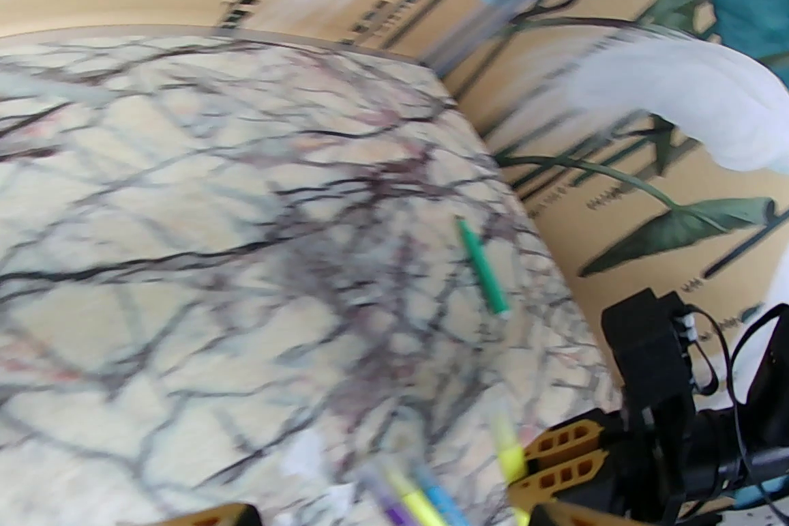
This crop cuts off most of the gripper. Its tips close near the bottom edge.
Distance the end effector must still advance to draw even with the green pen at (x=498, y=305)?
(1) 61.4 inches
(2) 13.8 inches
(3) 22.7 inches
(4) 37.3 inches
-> (2)
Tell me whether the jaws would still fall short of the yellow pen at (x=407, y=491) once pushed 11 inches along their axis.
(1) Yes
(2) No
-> (2)
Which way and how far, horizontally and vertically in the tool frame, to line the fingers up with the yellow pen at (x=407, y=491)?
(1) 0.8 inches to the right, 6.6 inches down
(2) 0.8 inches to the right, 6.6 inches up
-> (1)
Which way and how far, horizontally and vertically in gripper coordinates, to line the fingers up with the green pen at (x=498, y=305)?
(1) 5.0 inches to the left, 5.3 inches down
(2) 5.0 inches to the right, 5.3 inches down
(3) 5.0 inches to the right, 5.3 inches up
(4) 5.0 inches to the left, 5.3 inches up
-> (2)
